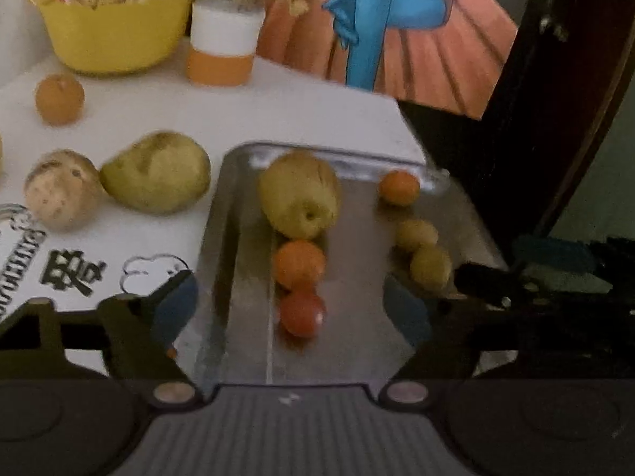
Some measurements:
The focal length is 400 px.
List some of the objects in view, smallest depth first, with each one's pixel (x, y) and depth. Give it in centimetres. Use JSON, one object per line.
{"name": "metal tray", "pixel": [234, 335], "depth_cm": 19.0}
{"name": "red tomato", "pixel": [302, 312], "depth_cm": 19.2}
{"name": "orange fruit", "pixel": [296, 263], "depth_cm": 21.4}
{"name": "green pear", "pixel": [163, 172], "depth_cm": 22.7}
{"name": "brown round fruit", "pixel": [431, 267], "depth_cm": 23.2}
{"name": "green pear", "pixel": [299, 193], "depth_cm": 23.5}
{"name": "brown round fruit", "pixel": [411, 234], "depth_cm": 25.6}
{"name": "orange fruit", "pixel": [59, 98], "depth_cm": 29.8}
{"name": "orange fruit", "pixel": [397, 187], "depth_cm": 30.0}

